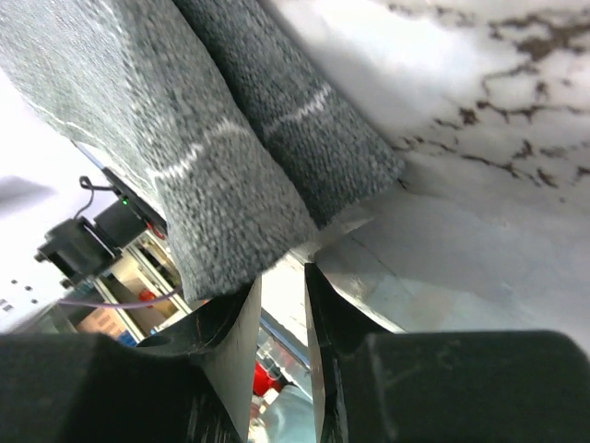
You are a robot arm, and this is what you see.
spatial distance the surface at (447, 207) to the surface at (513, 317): 3.0 centimeters
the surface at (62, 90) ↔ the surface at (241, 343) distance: 23.9 centimeters
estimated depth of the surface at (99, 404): 3.7 centimeters
